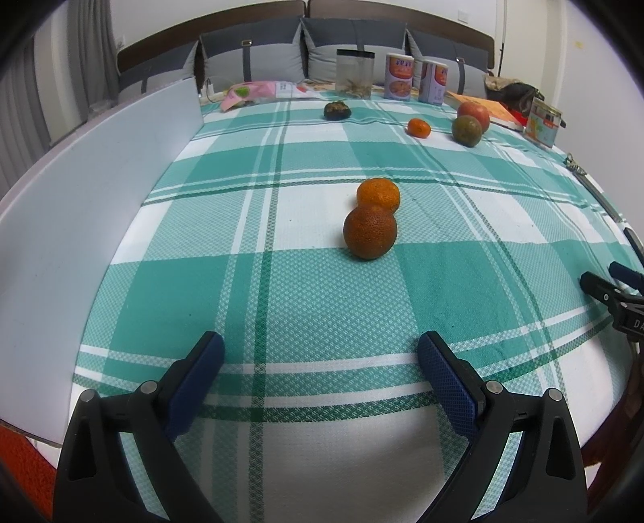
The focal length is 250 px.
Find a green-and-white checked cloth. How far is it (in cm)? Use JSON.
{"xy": [282, 290], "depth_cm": 13.3}
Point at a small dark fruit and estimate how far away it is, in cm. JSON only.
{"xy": [337, 110], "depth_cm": 31.6}
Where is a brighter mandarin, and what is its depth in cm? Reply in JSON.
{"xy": [378, 194], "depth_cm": 15.8}
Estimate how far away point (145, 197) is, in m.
0.21
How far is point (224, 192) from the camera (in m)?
0.20
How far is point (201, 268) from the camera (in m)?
0.14
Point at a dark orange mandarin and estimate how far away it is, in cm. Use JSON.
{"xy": [369, 232], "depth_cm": 13.0}
